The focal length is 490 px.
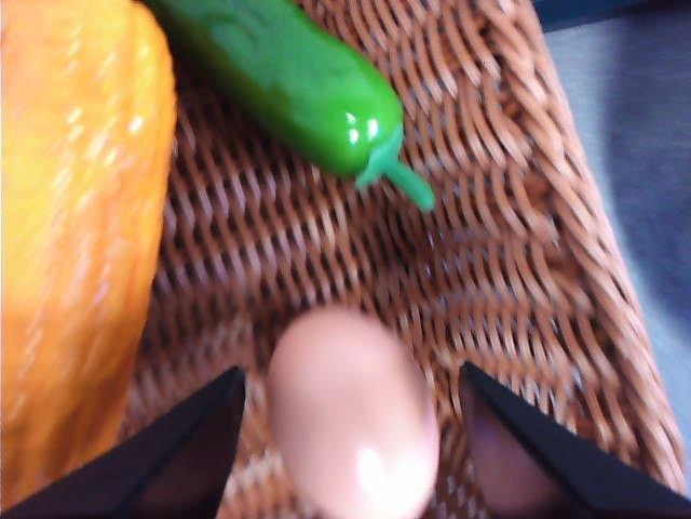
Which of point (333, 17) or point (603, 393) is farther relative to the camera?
point (333, 17)

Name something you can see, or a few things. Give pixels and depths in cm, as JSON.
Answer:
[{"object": "basket", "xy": [518, 281], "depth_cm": 14.0}]

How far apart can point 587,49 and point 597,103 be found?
2.2 cm

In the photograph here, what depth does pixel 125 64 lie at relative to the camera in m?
0.108

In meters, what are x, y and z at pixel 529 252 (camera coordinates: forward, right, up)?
(0.136, 0.047, 0.002)

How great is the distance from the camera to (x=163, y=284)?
150 mm

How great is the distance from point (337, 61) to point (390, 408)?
90 mm

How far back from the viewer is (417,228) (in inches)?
6.24

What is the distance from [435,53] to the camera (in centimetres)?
13.4

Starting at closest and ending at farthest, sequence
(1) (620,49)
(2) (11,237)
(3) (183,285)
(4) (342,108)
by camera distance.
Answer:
(2) (11,237) → (4) (342,108) → (3) (183,285) → (1) (620,49)

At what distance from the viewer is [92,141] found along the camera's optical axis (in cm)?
10.3

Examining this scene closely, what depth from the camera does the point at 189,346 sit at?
0.152m

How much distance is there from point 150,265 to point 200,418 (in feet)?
0.150

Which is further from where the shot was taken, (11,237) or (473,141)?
(473,141)

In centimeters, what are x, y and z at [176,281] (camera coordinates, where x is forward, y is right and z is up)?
(15.0, -5.6, -0.7)

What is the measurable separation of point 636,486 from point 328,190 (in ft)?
0.381

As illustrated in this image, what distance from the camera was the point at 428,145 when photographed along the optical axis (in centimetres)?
14.6

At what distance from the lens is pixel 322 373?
0.128 metres
